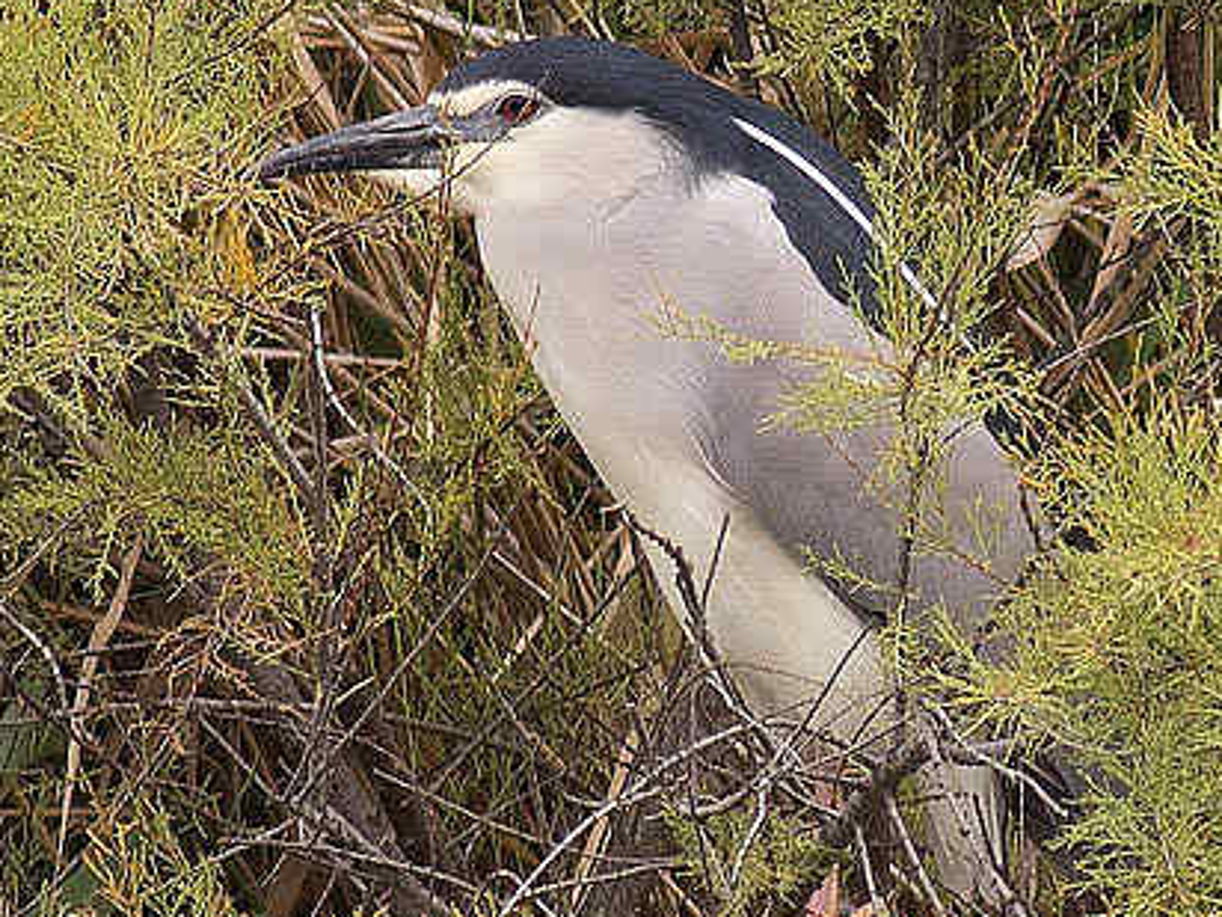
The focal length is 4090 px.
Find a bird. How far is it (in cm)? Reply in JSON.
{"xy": [713, 369], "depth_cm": 141.2}
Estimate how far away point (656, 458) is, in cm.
141.6
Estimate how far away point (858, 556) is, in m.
1.415
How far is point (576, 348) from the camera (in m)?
1.406
